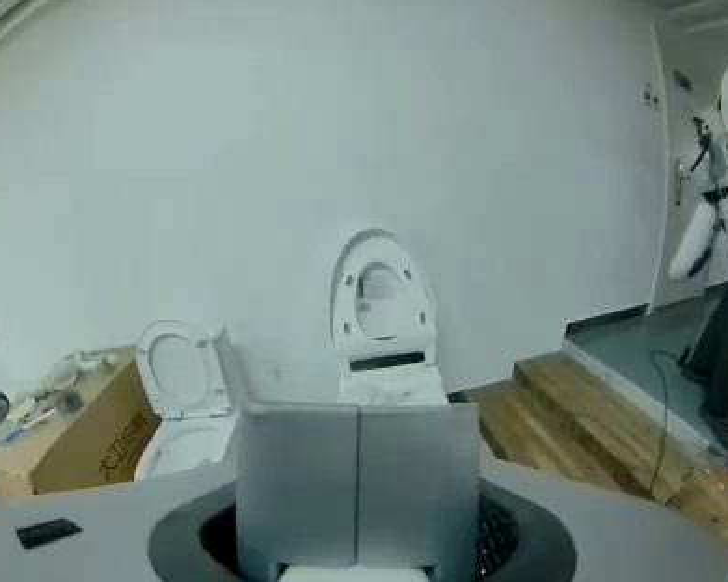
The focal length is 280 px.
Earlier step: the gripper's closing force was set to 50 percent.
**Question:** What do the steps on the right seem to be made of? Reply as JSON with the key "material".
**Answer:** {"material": "wood or a wood-look material"}

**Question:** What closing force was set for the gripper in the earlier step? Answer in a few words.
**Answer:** 50 percent

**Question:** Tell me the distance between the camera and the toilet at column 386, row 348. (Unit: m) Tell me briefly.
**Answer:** 1.09 m, roughly.

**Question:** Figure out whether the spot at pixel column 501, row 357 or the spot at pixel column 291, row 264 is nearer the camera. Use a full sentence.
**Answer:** The closer one is the spot at pixel column 291, row 264.

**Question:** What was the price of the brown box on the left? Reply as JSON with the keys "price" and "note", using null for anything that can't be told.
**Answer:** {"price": null, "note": "The price can't be told from the photo."}

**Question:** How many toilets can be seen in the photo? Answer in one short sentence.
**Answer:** There are two toilets in view.

